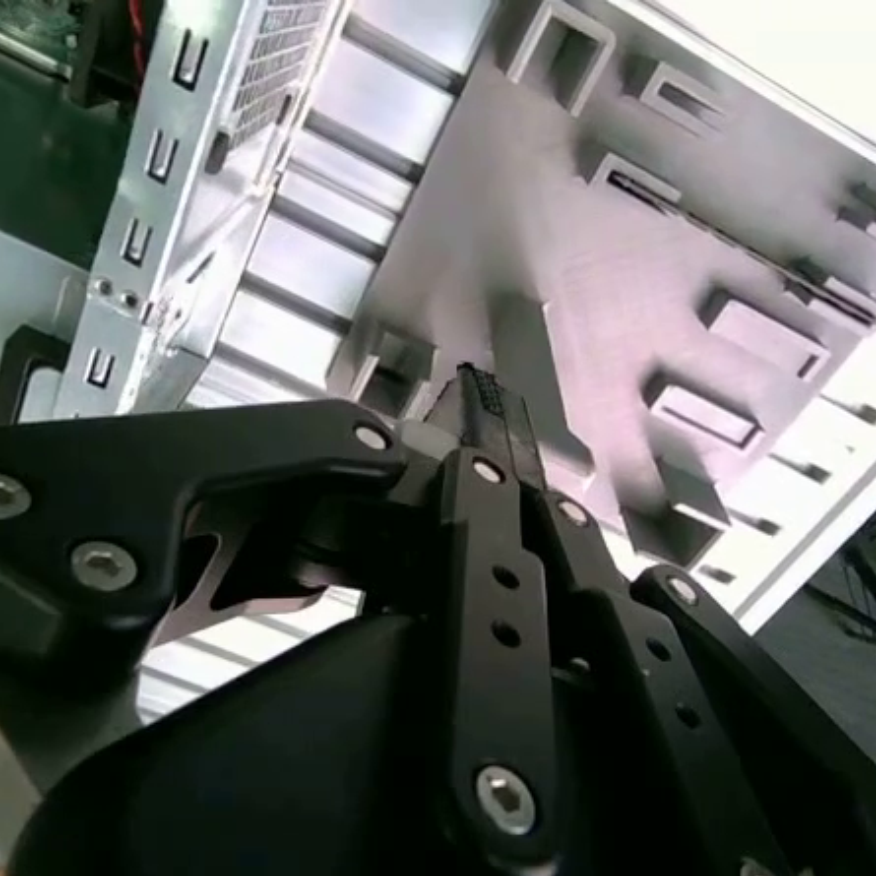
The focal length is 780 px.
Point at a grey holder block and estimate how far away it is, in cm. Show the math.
Pixel: (585, 40)
Edges: (525, 34), (598, 75)
Apparent size = sqrt((598 - 525)^2 + (75 - 34)^2) = 84 px
Real size: about 3.0 cm
Distance from the camera = focal length * real size / apparent size = 780 * 3.0 / 84 = 27.9 cm
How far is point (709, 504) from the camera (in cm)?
38.4
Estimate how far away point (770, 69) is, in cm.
31.1
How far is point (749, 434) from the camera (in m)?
0.382
